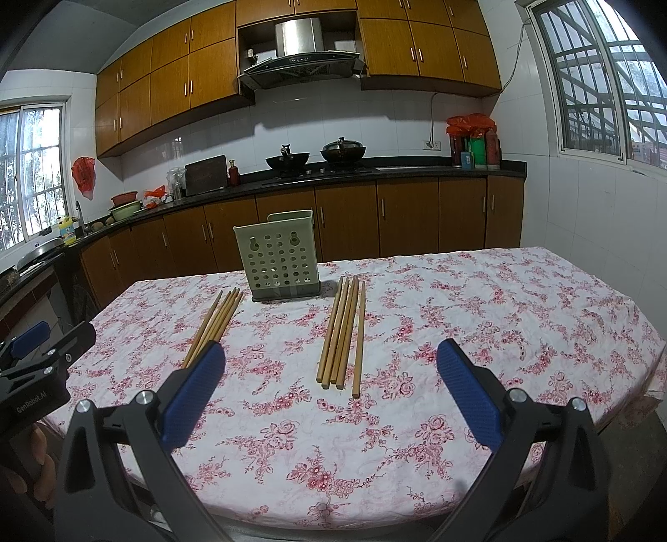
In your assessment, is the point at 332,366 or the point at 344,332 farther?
the point at 344,332

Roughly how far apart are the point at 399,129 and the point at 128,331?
2.178m

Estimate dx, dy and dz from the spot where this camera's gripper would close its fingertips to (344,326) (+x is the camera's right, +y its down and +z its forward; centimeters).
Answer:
(1.8, 4.0, 23.0)

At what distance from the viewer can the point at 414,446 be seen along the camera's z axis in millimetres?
183

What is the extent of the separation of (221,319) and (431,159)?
6.947ft

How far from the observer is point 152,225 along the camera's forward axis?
1.575m

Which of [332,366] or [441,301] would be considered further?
[441,301]

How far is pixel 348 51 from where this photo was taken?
1245mm

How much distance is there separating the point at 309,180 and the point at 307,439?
4.892 feet

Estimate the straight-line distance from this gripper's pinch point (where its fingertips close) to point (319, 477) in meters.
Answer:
0.143

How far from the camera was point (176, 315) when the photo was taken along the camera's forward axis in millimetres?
429

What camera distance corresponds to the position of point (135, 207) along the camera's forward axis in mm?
1852

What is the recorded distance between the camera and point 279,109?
1.777 m

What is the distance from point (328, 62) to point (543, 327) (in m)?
1.878

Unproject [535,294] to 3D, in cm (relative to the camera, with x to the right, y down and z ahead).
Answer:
(37.8, 4.2, 36.2)

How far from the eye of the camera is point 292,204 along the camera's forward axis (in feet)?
5.075

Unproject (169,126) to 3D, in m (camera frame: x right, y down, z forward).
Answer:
(-1.422, -1.273, 1.636)

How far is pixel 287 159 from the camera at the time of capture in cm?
156.1

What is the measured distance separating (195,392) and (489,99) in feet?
8.441

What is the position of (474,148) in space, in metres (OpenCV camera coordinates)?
(1.155, -1.004, 1.667)

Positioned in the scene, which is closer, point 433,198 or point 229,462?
point 229,462

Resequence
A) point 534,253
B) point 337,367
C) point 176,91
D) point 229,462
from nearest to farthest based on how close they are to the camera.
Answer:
point 229,462
point 337,367
point 534,253
point 176,91

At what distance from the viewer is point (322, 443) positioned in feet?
0.653

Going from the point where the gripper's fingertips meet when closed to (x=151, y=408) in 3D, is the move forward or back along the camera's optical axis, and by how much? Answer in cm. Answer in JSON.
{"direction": "back", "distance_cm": 6.9}

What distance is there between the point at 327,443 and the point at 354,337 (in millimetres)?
163

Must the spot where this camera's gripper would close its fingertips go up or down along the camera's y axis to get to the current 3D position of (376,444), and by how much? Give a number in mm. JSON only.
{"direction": "down", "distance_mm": 120}

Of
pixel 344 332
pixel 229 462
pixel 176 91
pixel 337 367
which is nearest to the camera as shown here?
pixel 229 462
